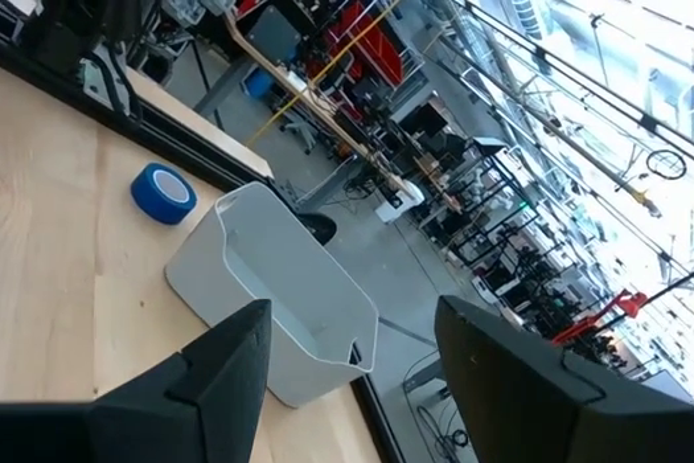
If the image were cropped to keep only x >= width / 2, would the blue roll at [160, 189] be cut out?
Yes.
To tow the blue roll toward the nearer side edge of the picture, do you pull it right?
No.
